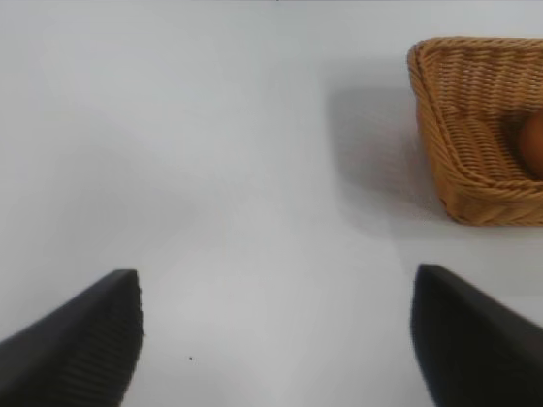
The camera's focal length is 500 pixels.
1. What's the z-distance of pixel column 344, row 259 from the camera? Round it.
Depth: 41 cm.
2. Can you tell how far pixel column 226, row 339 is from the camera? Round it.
Close to 37 cm.
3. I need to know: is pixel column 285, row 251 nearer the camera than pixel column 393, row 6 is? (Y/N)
Y
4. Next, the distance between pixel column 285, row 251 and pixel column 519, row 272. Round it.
Roughly 19 cm.
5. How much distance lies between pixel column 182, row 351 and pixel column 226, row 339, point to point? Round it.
Somewhere around 3 cm.
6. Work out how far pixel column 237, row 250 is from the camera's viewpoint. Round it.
Depth: 41 cm.
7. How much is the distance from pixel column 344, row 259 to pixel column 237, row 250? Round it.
They're about 9 cm apart.
